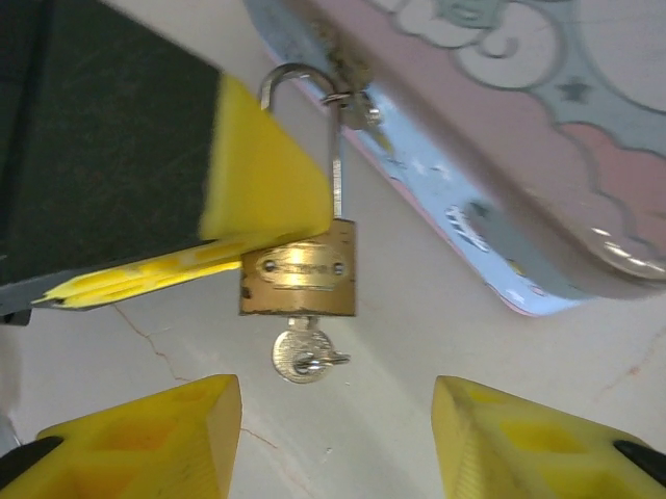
viewer distance to the spot at pixel column 81, row 426 ... 0.07 m
viewer distance to the spot at pixel column 403, row 411 ... 0.14 m
viewer distance to the padlock at column 298, row 276 ... 0.10 m
viewer distance to the spot at pixel column 88, row 442 ... 0.06 m
viewer distance to the spot at pixel column 427, row 123 ... 0.09 m
viewer distance to the spot at pixel column 61, row 208 ... 0.07 m
estimated depth of the spot at pixel column 44, row 57 ... 0.07 m
